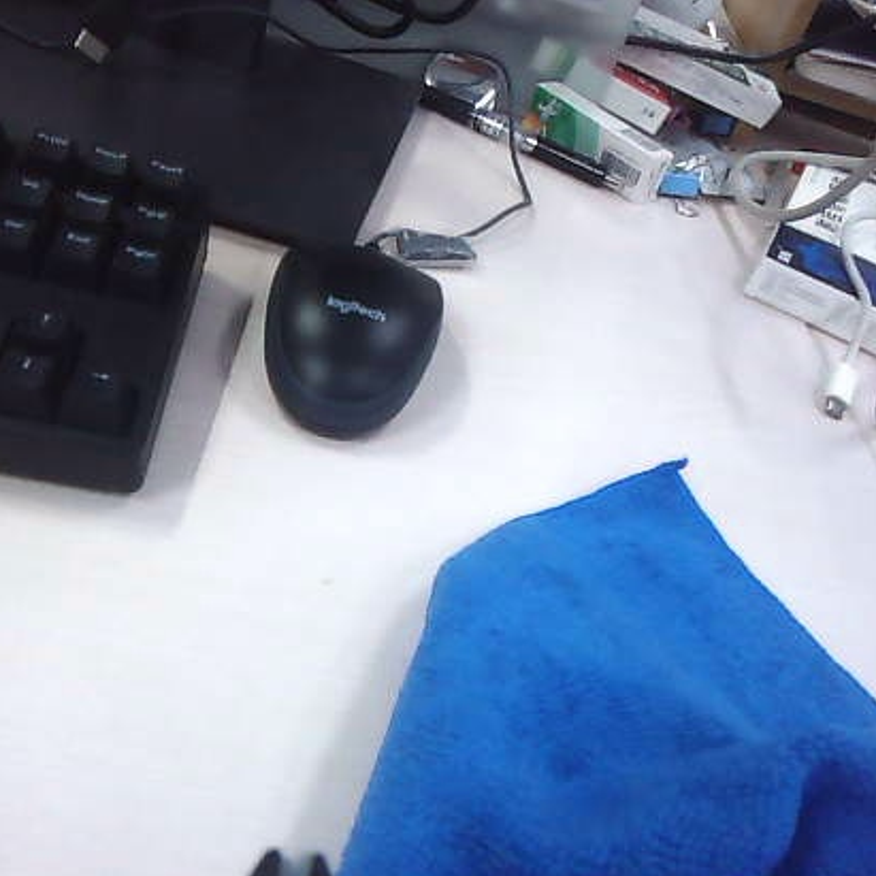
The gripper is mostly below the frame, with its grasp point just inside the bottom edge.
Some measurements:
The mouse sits 0.24 metres from the gripper's fingertips.
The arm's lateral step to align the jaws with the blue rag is 0.06 metres to the right.
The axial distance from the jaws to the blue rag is 0.07 metres.
